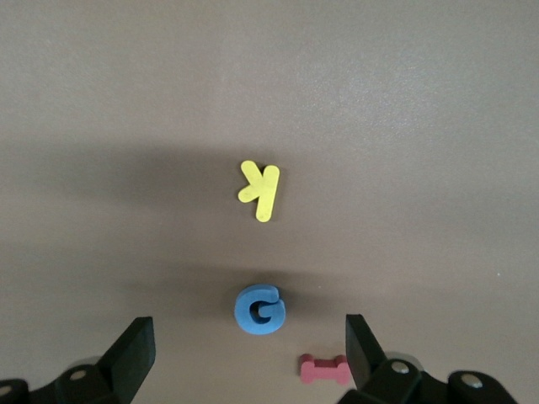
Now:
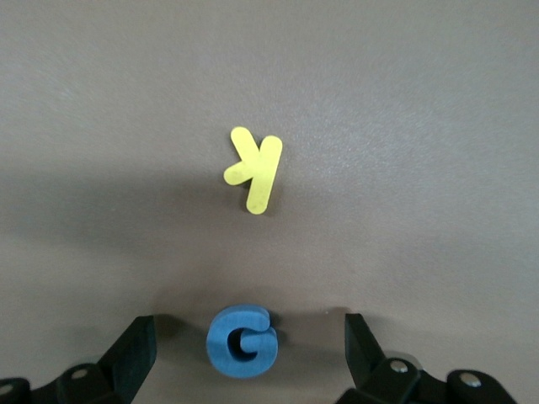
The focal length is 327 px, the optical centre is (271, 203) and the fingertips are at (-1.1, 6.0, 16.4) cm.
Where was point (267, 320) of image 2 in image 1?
[277, 294]
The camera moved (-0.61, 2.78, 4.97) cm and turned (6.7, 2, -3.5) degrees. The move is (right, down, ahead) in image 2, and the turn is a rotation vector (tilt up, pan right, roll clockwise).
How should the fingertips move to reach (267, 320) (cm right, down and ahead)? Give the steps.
Match in image 1: (277, 294)
Lens distortion: small
Corrected for the turn = (277, 294) rotated by (-6.7, -2, 3.5) degrees = (259, 337)
Disparity in y = 337 - 320 = 17 px
Pixels from centre = 337 - 203 = 134 px
Depth = (focal length * move down - pixels from centre * move ahead) / disparity = (327 * 2.78 - 134 * 4.97) / 17 = (909.06 - 665.98) / 17 = 243.08 / 17 = 14.3 cm
Right of the camera = (x - centre x) * depth / focal length = (267 - 271) * 14.3 / 327 = -0.2 cm
Down from the camera = (y - centre y) * depth / focal length = (320 - 203) * 14.3 / 327 = 5.1 cm
From the fingertips = (right, down, depth) - fingertips = (-0.2, 5.1, 14.3) - (-1.1, 6.0, 16.4) = (0.9, -0.9, -2.1) cm
Between the fingers? maybe
